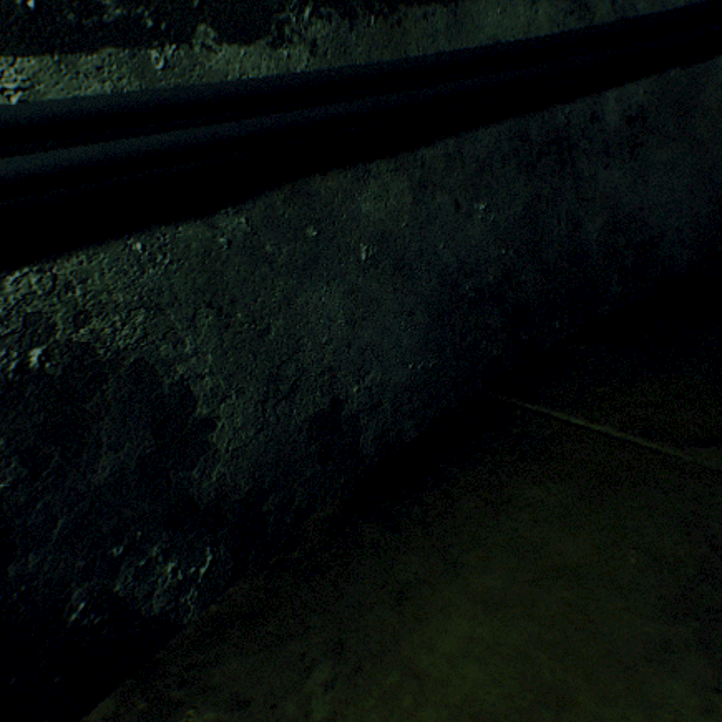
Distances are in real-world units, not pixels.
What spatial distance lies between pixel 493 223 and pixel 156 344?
1312 millimetres

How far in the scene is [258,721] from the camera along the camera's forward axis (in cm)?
105

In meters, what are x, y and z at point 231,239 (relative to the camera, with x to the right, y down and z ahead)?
(-0.33, -0.31, 1.33)

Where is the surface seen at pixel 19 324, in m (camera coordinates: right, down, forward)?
(-0.65, -0.07, 1.01)

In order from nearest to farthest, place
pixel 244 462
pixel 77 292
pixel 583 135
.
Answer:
pixel 77 292 < pixel 244 462 < pixel 583 135

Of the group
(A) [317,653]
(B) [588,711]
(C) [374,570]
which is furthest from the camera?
(C) [374,570]

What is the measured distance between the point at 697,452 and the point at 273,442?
112 centimetres

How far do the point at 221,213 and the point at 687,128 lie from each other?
2.23m

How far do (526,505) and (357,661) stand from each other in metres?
0.57

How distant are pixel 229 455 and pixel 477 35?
1.60 metres

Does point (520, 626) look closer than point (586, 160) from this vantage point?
Yes

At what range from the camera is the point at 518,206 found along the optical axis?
2018 mm

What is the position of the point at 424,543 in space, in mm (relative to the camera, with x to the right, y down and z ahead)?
(159, 452, 1365)

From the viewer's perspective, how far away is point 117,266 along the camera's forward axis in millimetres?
1130

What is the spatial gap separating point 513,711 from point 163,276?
109cm

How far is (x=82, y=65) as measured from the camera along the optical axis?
104 centimetres

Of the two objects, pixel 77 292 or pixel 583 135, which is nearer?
pixel 77 292

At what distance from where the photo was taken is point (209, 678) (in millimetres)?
1168

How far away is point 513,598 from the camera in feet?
3.75

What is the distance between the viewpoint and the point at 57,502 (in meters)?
1.09

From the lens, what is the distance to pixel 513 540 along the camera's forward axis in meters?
1.29

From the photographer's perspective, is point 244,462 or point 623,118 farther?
point 623,118

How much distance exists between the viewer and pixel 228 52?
1250 mm
